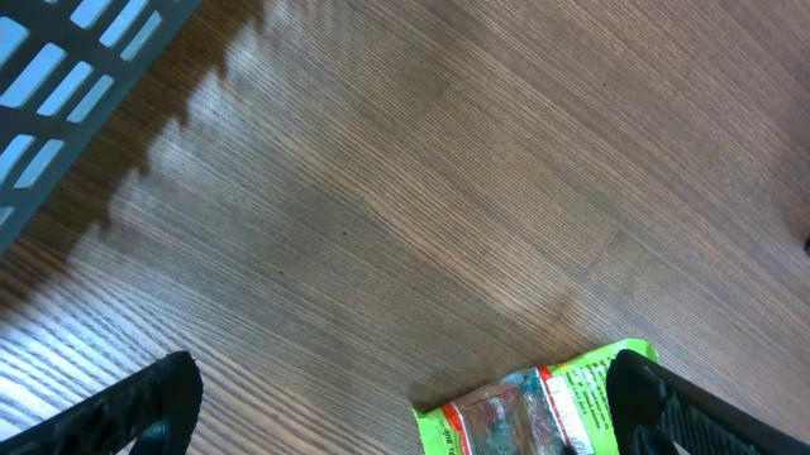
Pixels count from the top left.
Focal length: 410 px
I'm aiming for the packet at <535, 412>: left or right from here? Right!
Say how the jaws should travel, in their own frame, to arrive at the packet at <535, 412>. 3.4in to the right, then 6.2in down, then 4.7in forward
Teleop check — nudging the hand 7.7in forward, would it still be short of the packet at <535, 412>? no
